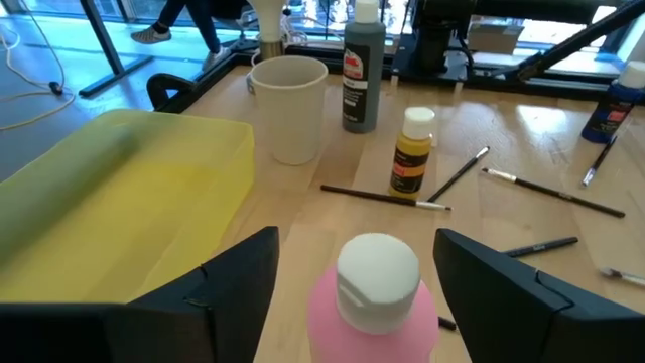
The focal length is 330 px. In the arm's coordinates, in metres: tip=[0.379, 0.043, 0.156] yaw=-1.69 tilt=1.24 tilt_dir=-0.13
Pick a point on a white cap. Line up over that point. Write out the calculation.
White cap: at (376, 272)
Spot straight below the gripper: (355, 245)
Gap right in the picture ≈ 0.006 m
Gap up in the picture ≈ -0.011 m
Picture right, in the arm's axes = (cos(yaw), sin(yaw)) = (cos(-1.69), sin(-1.69)) = (-0.119, -0.993)
Picture up, in the arm's axes = (-sin(yaw), cos(yaw)) = (0.993, -0.119)
Move = gap right × picture right + gap up × picture up = 0.006 × (-0.119, -0.993) + (-0.011) × (0.993, -0.119) = (-0.012, -0.005) m
New position = tip + move = (0.379, 0.043) + (-0.012, -0.005) = (0.367, 0.038) m
Length of the move = √((-0.012)² + (-0.005)²) = 0.013 m
Already lined up (within 0.02 m)? 0.013 < 0.02, so yes
